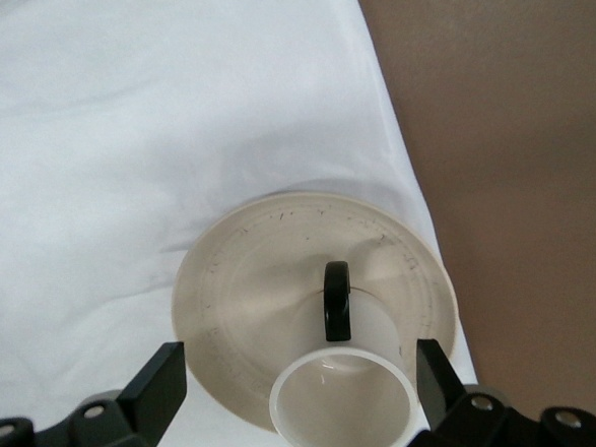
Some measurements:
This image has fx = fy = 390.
> Tell me whether the jaws would still fall short of the mug seen at (344, 391) once pushed 10 centimeters along their axis.
a) Yes
b) No
a
> fingertips to the plate seen at (255, 265), forward component along the gripper's axis only?
a) 23.8 centimeters
b) 36.2 centimeters
c) 15.7 centimeters
c
> Please give the horizontal and the vertical move that line up the jaws with the mug seen at (344, 391).
a) 2.7 centimeters to the right, 11.3 centimeters up
b) 2.7 centimeters to the right, 11.3 centimeters down
c) 2.7 centimeters to the left, 11.3 centimeters up
d) 2.7 centimeters to the left, 11.3 centimeters down
b
> does the gripper need to shift left to line up with the plate seen at (255, 265)
a) No
b) Yes
b
